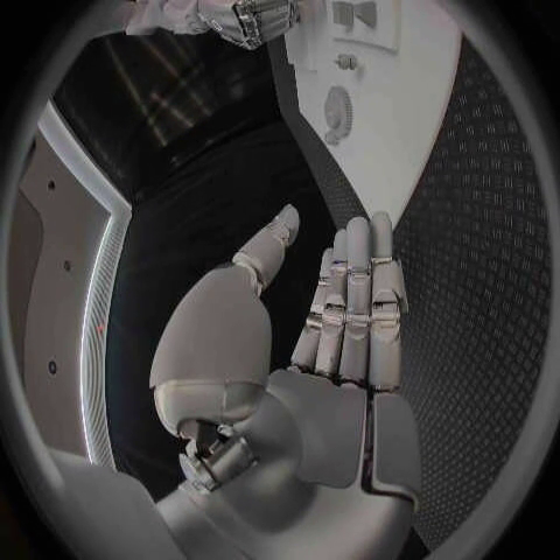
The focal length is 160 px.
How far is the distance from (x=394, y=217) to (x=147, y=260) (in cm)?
144.9

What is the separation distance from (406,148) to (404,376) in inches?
8.80

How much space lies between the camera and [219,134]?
1115mm

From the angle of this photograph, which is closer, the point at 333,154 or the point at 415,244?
the point at 415,244

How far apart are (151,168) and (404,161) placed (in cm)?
194.3

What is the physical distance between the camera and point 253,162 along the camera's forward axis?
3.413ft

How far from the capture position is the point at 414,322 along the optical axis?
0.148 metres

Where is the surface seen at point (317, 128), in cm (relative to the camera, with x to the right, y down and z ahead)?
(7.5, -25.4, 27.1)

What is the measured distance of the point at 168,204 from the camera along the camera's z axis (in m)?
1.134

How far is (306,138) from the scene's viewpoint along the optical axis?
1.186ft

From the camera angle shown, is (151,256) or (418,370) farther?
(151,256)

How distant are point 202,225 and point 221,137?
0.749 m

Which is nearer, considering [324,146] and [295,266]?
[324,146]

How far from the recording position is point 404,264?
157mm

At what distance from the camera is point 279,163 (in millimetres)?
988

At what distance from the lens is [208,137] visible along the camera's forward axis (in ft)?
3.605

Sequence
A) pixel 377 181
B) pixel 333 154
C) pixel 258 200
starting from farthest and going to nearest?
pixel 258 200
pixel 333 154
pixel 377 181

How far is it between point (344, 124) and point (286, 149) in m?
1.045

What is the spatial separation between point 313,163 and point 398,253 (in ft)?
1.063

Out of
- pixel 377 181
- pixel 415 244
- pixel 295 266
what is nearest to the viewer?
pixel 415 244

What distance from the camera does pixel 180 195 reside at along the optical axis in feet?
3.708

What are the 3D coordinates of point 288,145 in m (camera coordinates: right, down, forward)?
(0.050, -0.815, 1.032)

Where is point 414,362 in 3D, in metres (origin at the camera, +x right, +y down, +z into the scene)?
(0.169, 0.083, 0.150)
